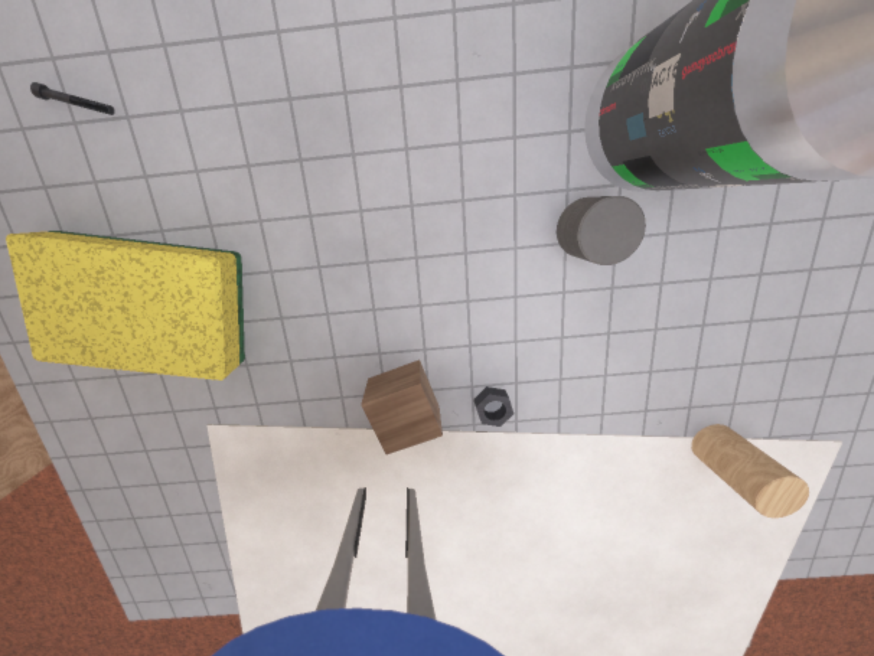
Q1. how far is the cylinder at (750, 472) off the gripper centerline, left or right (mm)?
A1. right 182

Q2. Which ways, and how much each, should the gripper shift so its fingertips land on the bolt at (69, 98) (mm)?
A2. left 143, up 151, forward 75

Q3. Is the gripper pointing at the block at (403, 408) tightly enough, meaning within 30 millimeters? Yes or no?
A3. yes

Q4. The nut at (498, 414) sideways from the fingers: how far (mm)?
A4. right 60

